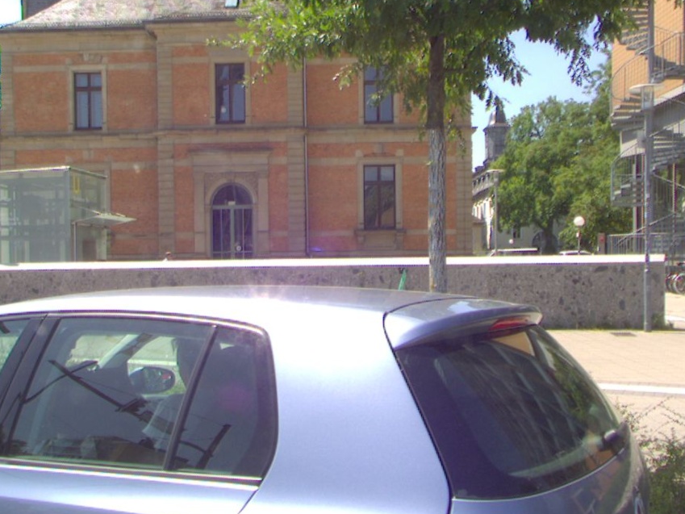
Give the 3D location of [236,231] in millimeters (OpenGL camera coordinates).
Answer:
(-5280, 1160, -38642)

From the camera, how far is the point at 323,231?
33384 mm

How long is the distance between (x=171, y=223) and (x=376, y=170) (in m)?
8.89

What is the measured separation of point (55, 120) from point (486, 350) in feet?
112

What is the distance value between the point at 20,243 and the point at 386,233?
1502cm

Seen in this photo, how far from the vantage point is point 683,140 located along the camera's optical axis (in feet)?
101

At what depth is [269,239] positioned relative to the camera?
107 feet

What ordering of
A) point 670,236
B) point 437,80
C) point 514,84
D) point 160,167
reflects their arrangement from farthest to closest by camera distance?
point 160,167 → point 670,236 → point 514,84 → point 437,80

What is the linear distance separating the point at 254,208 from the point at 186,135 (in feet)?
13.3

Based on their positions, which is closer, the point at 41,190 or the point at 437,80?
the point at 437,80

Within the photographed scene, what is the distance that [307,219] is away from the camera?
33305 millimetres

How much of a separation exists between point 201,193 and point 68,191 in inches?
348

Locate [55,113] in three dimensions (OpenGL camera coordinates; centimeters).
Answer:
(-1233, 591, -3318)

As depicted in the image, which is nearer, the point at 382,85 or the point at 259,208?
the point at 382,85

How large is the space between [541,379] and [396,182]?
31112 millimetres

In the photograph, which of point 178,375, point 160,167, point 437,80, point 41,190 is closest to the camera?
point 178,375

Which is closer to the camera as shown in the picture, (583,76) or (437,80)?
(437,80)

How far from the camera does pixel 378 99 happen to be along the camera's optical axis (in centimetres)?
501

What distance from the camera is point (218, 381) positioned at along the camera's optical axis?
10.7ft

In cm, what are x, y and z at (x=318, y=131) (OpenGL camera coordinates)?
(-111, 504, -3325)

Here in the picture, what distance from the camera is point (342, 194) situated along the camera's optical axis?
3342cm

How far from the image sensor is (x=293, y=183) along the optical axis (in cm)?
3255

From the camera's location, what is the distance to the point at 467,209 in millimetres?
33494
